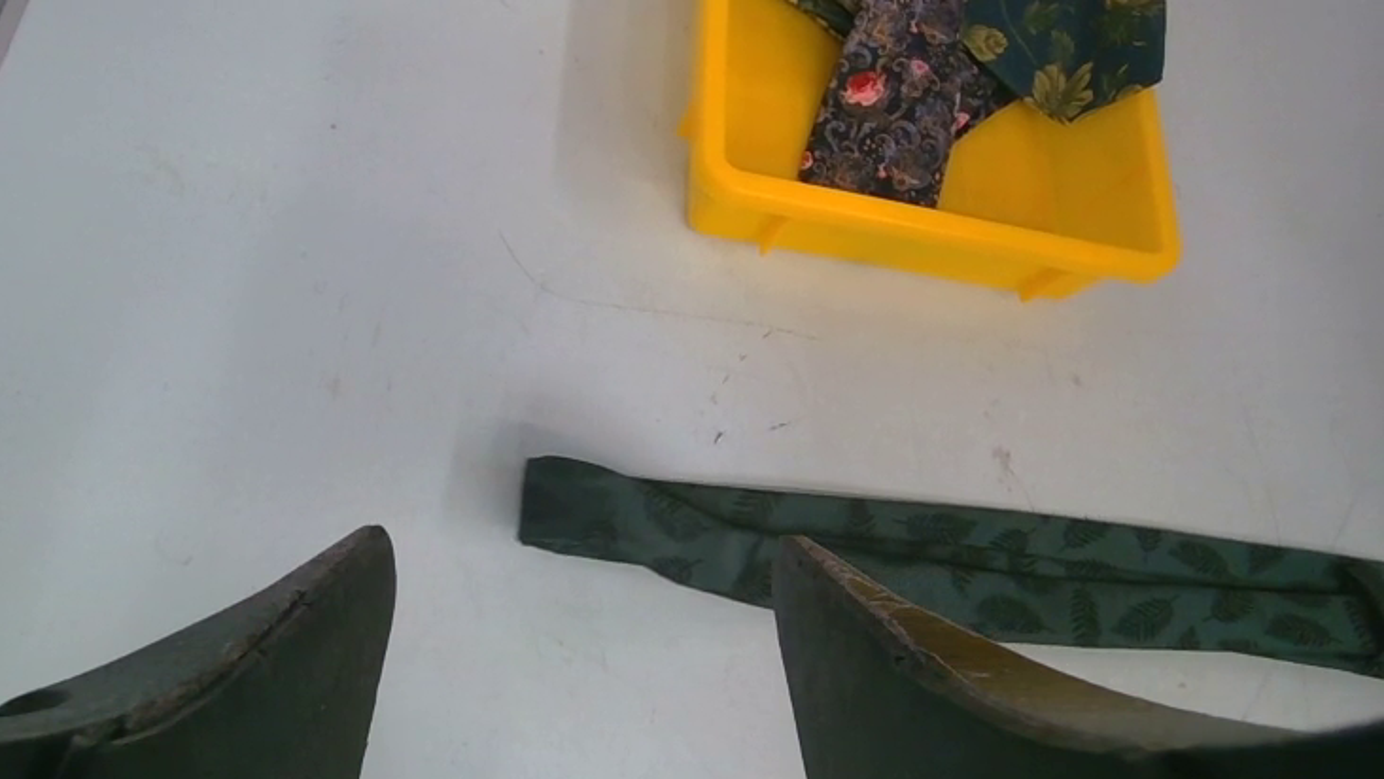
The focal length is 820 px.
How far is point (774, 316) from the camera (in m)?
0.404
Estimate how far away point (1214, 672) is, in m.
0.405
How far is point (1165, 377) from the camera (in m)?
0.448
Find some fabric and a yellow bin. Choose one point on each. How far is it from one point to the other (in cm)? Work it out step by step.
Fabric: at (1074, 51), depth ≈ 44.2 cm
Yellow bin: at (1069, 203), depth ≈ 44.2 cm
Offset in the image plane ≈ 8.3 cm
Depth offset = 44.2 − 44.2 = 0.0 cm
Total distance = √(offset in the image plane² + depth offset²) = √(8.3² + 0.0²) = 8.3 cm
